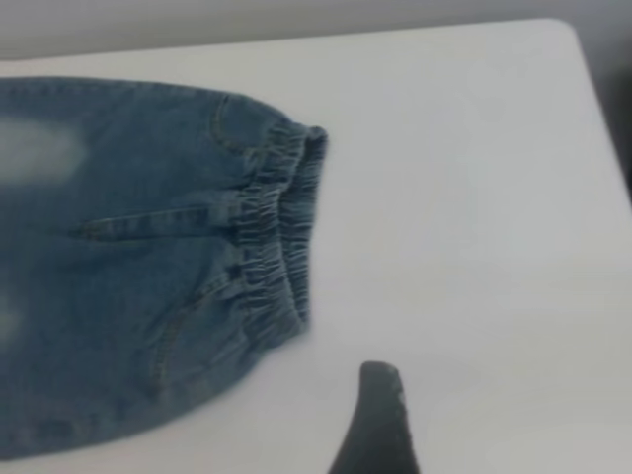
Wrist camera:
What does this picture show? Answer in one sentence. A blue denim garment with a gathered elastic waistband lies on a white table, with a dark gripper tip at the bottom of the view.
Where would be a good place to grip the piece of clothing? By the gathered elastic edge
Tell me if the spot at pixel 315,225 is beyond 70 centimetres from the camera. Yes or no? no
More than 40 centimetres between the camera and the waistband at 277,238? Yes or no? yes
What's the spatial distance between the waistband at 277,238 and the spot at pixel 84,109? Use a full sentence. From the waistband at 277,238 to the spot at pixel 84,109 it is 29.6 centimetres.
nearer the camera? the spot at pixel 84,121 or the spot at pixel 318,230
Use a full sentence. From the camera's viewpoint, the closer of the spot at pixel 84,121 and the spot at pixel 318,230 is the spot at pixel 318,230.
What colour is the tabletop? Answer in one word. White
